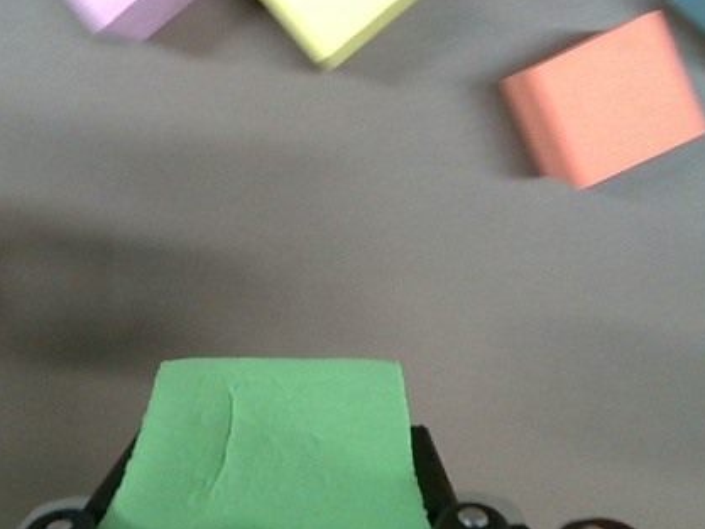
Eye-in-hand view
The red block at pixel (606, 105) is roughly 7.9 centimeters across.
